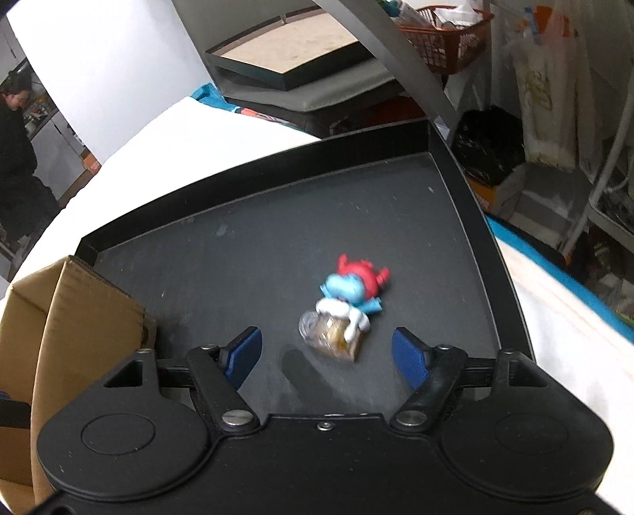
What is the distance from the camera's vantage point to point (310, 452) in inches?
1.88

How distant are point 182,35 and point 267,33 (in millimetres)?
951

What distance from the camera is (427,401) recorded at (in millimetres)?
63

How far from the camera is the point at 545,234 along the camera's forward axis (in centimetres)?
64.8

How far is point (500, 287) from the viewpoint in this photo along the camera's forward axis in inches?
5.32

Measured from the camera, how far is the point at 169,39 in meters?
1.02

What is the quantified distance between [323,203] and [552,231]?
29.40 inches

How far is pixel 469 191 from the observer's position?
6.19 inches

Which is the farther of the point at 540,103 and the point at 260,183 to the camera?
the point at 540,103

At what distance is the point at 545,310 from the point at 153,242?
0.33m

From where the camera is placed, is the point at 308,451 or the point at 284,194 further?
the point at 284,194

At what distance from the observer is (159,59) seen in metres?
1.06

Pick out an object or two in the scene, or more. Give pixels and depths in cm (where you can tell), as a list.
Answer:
- orange basket (444, 40): 29.8 cm
- cardboard box (71, 317)
- black tray (254, 246): 22.2 cm

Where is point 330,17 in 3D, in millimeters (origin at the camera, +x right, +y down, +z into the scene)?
(12, -672, 600)

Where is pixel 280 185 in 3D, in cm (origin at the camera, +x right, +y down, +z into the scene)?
(-4.0, -6.8, 24.7)

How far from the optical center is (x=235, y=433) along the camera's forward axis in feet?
0.17

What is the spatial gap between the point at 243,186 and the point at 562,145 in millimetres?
459
